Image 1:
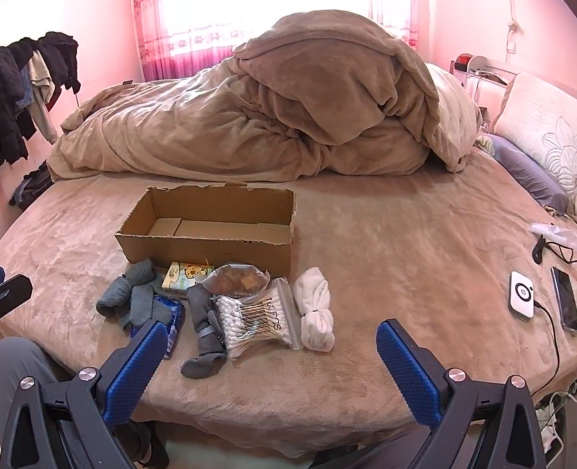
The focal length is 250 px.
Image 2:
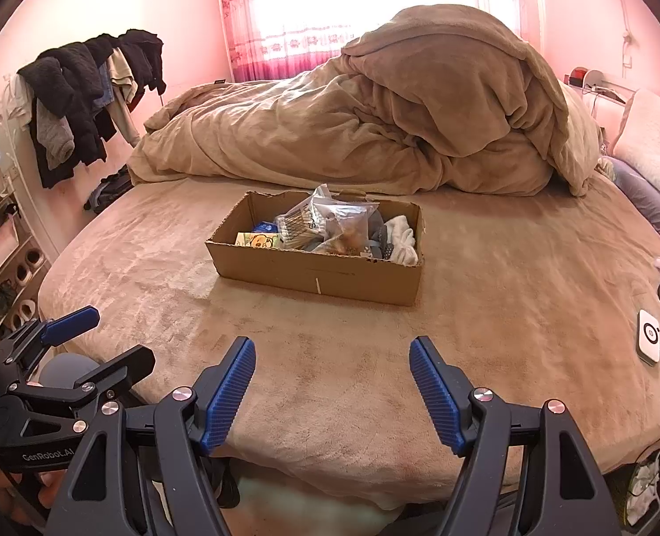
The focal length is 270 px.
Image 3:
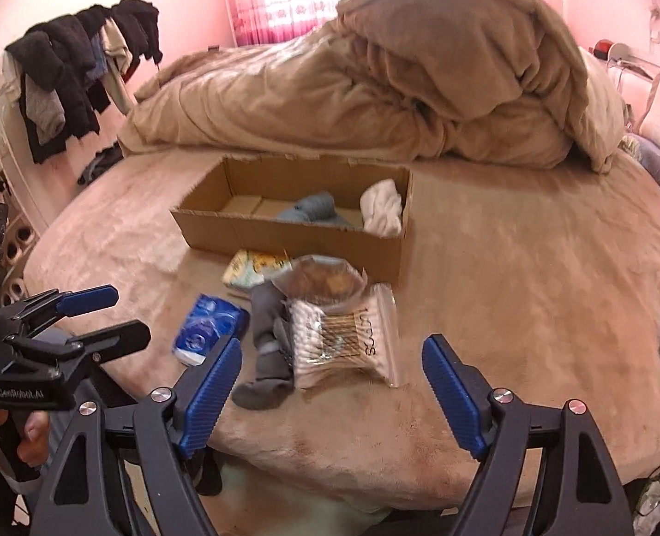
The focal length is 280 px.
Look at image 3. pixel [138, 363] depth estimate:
25 cm.
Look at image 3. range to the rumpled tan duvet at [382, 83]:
42 cm.
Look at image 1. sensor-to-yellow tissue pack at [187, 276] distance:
31 cm.
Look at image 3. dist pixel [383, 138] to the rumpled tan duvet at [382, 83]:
11 cm.
